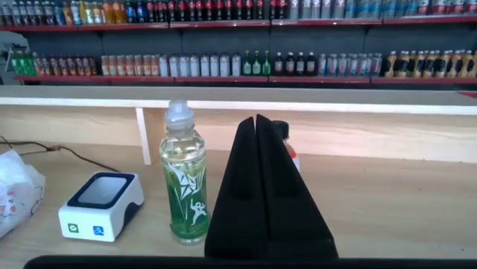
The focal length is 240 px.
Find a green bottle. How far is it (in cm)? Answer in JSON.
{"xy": [183, 175], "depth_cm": 29.9}
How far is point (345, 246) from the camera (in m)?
0.374
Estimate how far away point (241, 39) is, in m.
2.109
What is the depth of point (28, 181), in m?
0.477
